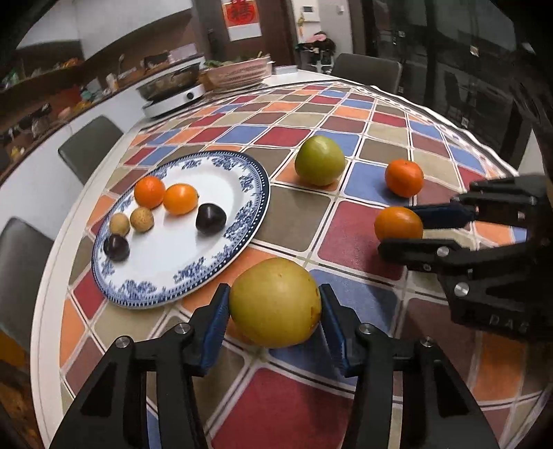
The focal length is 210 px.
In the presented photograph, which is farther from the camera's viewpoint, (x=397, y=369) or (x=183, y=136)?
(x=183, y=136)

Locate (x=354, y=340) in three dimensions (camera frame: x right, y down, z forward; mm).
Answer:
(31, 41, 71)

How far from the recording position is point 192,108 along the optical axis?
1.794ft

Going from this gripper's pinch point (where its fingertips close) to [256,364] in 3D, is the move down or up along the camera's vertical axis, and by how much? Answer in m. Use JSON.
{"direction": "down", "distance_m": 0.043}

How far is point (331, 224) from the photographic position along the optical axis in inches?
6.76

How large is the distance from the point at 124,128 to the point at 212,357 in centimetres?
206.2

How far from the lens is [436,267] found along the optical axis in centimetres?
8.0

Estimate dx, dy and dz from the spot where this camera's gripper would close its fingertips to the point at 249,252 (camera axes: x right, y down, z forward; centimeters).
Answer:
(-1.9, -2.1, 3.5)

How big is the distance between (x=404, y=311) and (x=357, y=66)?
884mm

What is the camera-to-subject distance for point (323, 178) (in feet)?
0.606

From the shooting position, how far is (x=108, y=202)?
0.871ft

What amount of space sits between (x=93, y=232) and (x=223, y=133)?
0.890ft

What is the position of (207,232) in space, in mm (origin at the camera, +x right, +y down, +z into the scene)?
(-55, -2, 171)

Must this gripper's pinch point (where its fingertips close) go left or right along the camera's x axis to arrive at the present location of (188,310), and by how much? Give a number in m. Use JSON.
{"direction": "left", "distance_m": 0.062}

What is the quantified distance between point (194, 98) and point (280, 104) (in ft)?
1.247

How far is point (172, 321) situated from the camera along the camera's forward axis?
0.441 ft

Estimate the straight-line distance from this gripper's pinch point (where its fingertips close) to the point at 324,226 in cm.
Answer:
7.3

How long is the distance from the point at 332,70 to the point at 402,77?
987 millimetres

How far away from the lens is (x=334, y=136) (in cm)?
27.5

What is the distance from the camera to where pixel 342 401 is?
8.8 cm

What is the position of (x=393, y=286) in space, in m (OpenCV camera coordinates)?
(0.083, 0.036, 0.129)

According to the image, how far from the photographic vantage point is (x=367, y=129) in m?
0.287

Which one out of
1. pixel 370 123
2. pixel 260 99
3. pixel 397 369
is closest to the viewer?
pixel 397 369

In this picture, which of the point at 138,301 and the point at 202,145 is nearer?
the point at 138,301

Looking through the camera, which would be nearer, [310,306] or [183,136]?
[310,306]

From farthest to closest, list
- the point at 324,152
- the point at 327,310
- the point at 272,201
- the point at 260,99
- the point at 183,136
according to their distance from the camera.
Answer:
the point at 260,99 > the point at 183,136 > the point at 272,201 > the point at 324,152 > the point at 327,310

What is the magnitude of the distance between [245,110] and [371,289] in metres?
0.452
